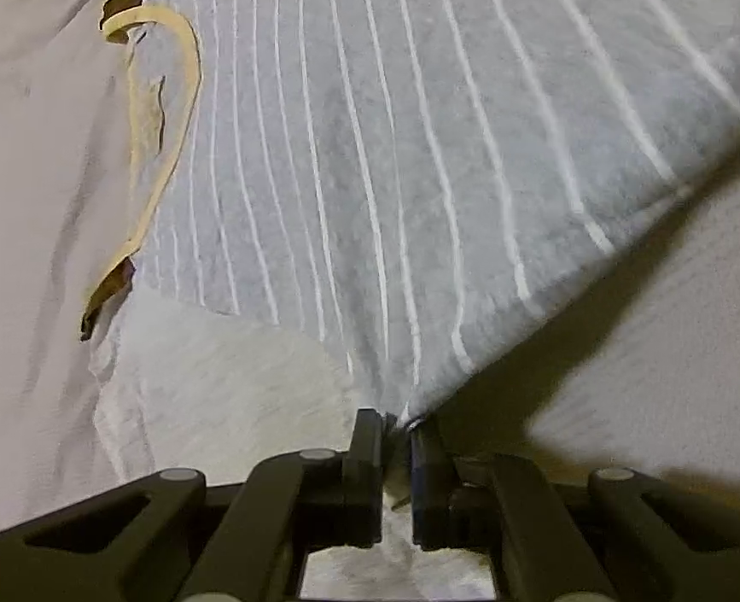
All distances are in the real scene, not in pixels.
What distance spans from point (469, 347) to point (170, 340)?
168 mm

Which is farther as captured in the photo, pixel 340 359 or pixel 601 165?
pixel 340 359

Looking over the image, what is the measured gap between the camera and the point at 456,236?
0.514 ft

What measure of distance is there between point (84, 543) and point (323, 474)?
0.128 feet

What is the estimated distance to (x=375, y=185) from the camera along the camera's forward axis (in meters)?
0.188

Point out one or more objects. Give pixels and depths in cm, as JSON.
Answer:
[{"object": "striped shirt", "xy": [411, 72], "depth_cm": 18.6}]

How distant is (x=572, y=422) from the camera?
0.129 metres

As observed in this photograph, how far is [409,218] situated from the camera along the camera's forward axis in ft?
0.565

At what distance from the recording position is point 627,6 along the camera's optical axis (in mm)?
128

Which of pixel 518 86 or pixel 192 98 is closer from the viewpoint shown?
pixel 518 86

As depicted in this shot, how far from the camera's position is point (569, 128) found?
5.36 inches

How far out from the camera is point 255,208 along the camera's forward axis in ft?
0.786

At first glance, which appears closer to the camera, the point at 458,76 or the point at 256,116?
the point at 458,76

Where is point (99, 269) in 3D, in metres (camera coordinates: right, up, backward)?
(-0.162, 0.018, -0.358)

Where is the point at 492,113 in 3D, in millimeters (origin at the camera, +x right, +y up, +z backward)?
(31, 48, -157)

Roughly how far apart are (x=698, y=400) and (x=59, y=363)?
1.218 feet

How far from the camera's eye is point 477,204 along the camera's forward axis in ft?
0.505

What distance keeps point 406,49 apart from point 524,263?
0.091m
